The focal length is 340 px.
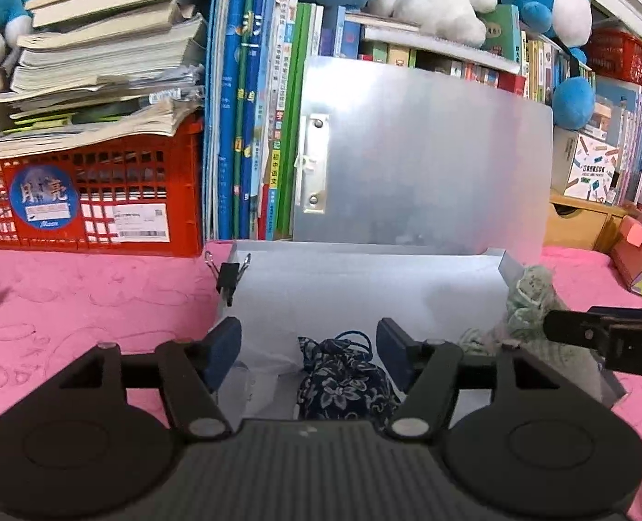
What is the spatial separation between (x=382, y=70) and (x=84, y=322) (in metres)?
0.37

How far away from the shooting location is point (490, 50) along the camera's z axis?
0.37 metres

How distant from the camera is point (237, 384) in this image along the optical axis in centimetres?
18.9

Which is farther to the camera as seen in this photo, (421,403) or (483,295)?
(483,295)

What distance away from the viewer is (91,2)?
19.1 centimetres

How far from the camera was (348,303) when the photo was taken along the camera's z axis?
297mm

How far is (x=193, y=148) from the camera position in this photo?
29.4cm

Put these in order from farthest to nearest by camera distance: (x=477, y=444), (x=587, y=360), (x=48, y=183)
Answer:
(x=48, y=183)
(x=587, y=360)
(x=477, y=444)

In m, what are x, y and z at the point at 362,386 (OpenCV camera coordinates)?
(0.025, 0.074, 0.193)

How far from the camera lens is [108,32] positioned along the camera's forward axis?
21.5 cm

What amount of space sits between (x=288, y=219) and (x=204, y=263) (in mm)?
101

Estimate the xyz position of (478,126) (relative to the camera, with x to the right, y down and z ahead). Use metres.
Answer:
(0.180, -0.150, 0.341)

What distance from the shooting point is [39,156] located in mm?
262

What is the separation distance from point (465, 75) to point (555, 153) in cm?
21.5

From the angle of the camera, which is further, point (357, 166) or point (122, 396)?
point (357, 166)

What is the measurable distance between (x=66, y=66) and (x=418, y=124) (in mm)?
367

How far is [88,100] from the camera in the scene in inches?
8.83

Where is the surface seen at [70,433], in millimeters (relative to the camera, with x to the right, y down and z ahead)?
(-49, 35, 48)

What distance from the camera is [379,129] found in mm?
332

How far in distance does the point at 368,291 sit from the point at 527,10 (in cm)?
45.4

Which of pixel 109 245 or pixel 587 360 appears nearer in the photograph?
pixel 587 360

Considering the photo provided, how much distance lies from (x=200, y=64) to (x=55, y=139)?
151 mm

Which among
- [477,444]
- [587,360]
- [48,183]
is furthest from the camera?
[48,183]
